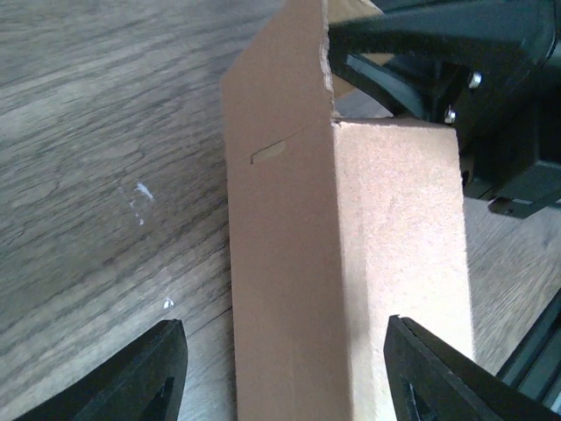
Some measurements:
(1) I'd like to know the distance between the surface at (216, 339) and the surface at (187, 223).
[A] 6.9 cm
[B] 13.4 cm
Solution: [A]
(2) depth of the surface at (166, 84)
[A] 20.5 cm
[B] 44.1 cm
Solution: [A]
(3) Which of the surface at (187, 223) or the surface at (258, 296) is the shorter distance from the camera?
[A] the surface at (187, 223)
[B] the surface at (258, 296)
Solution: [B]
